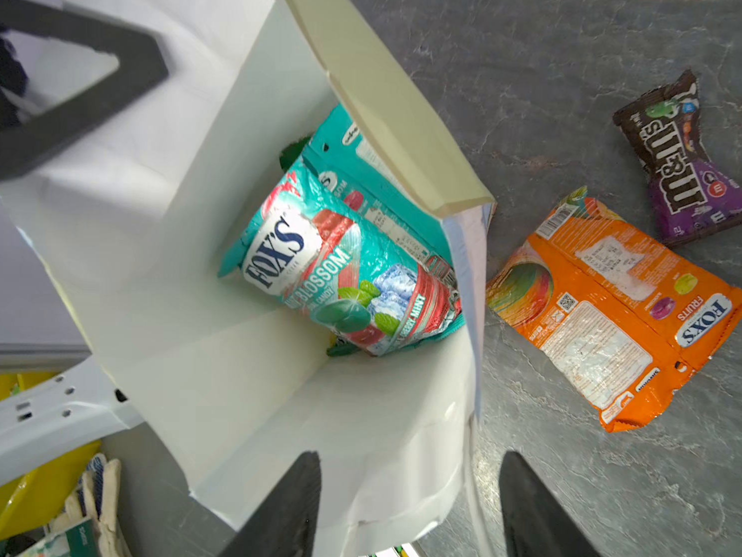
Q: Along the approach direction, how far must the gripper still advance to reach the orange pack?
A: 153 mm ahead.
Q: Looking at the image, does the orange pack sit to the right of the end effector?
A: yes
